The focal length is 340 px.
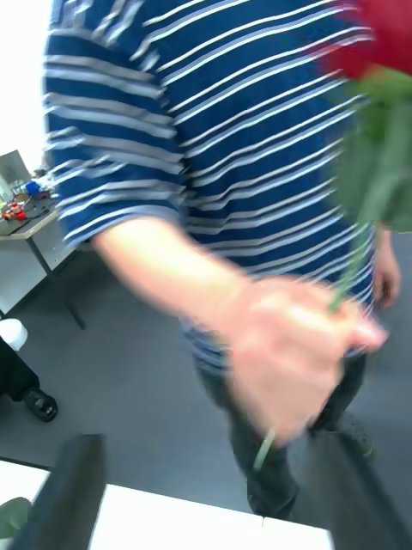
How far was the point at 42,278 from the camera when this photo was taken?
107.56 inches

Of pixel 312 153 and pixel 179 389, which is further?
pixel 179 389

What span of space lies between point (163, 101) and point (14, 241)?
2557mm

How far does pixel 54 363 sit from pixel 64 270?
1.132 metres

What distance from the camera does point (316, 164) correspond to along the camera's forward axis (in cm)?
35.9

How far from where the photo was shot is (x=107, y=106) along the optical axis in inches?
12.30

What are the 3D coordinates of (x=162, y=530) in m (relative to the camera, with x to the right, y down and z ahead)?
(-0.056, 0.367, 0.482)

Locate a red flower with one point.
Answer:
(378,39)

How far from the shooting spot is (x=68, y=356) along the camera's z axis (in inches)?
75.76

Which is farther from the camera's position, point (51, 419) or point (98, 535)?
point (51, 419)

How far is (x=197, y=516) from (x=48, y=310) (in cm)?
220.0

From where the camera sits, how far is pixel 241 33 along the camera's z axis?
312 millimetres

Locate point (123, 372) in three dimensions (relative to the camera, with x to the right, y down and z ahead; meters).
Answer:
(-0.398, 0.489, 1.711)

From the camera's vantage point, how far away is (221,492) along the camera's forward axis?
113.9 cm

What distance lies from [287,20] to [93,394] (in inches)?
65.69

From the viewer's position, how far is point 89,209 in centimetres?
31.5

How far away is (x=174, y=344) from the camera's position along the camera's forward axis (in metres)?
1.780

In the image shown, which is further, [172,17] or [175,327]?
[175,327]
